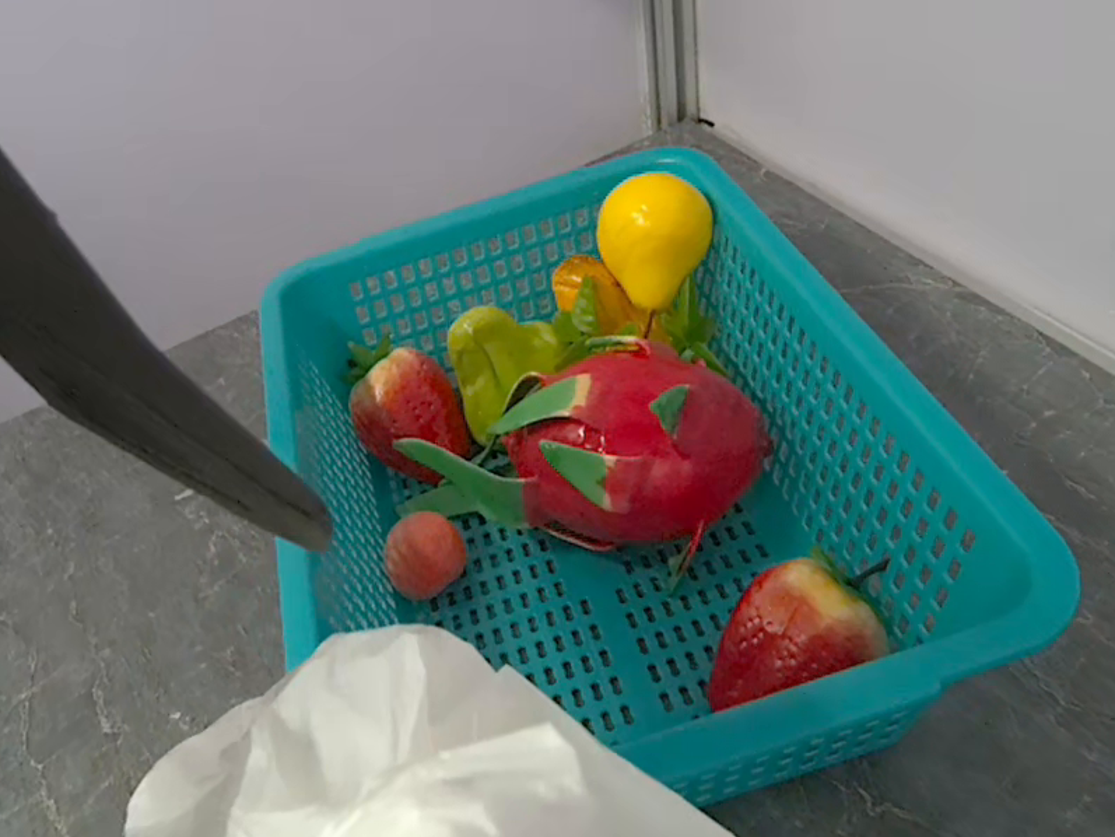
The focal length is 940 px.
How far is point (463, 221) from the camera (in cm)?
54.4
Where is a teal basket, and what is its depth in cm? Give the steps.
Position in the image: (880, 486)
Endpoints: (283, 605), (929, 395)
Apparent size = sqrt((929 - 283)**2 + (605 - 395)**2) = 679 px
Real size ~ 26.4 cm
Depth = focal length * real size / apparent size = 940 * 26.4 / 679 = 36.5 cm
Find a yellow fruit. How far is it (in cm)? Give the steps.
Position in the image: (656, 223)
Endpoints: (605, 199), (695, 270)
Apparent size = sqrt((695 - 605)**2 + (270 - 199)**2) = 115 px
Real size ~ 5.9 cm
Depth = focal length * real size / apparent size = 940 * 5.9 / 115 = 48.2 cm
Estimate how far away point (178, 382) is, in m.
0.136
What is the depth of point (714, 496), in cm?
43.3
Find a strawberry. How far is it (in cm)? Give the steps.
Position in the image: (806, 626)
Endpoints: (718, 649), (864, 599)
Apparent size = sqrt((864 - 718)**2 + (649 - 599)**2) = 154 px
Real size ~ 6.0 cm
Depth = focal length * real size / apparent size = 940 * 6.0 / 154 = 36.6 cm
